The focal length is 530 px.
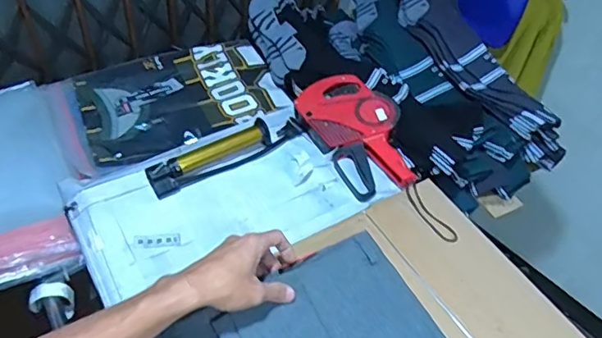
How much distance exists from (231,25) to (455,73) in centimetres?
141.0

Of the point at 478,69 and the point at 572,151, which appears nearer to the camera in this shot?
the point at 478,69

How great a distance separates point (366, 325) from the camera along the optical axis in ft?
2.019

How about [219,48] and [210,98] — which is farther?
[219,48]

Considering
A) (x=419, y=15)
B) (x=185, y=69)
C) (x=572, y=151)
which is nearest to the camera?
(x=185, y=69)

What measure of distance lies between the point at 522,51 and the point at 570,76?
0.350m

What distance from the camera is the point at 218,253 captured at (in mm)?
571

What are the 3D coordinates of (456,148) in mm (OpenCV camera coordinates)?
(280, -38, 946)

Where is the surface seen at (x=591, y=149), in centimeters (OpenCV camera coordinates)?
(94.7, -6.3, 171.3)

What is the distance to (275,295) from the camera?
593 mm

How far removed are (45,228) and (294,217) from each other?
363 mm

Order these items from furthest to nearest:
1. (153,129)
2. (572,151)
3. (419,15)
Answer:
(572,151)
(419,15)
(153,129)

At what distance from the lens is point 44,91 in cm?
98.9

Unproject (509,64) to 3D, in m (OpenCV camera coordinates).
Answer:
(0.588, -0.295, 1.482)

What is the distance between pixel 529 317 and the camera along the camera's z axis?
0.660 meters

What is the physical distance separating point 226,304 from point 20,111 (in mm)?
625

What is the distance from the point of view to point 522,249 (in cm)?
185.5

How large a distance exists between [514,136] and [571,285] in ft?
3.452

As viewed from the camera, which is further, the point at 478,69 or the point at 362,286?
the point at 478,69

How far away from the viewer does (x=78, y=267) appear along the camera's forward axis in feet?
2.657

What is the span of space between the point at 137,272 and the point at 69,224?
0.139 m

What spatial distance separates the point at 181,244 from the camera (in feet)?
2.338

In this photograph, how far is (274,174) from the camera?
80.8 cm
